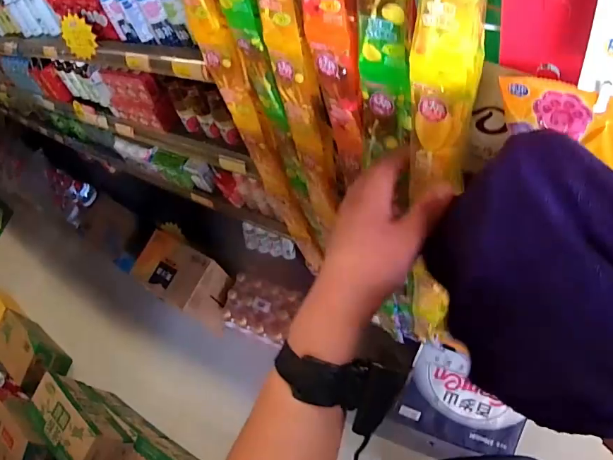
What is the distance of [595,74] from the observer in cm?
22.4

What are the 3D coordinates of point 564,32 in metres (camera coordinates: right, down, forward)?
(0.174, -0.140, 0.239)

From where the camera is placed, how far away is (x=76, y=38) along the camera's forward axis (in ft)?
2.796

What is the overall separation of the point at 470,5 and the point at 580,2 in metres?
0.086

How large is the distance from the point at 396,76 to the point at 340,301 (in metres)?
0.176

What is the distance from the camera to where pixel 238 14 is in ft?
1.126

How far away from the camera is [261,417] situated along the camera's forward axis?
320mm

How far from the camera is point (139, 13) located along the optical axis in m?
0.653

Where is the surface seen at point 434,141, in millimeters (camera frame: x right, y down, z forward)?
(94, -66, 308)

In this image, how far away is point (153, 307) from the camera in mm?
1502

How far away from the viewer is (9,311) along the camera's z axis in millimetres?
1645

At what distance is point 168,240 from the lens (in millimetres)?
1507

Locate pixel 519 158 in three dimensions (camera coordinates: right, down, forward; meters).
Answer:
(0.112, -0.038, 0.207)

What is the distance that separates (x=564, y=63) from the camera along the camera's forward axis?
0.846 feet
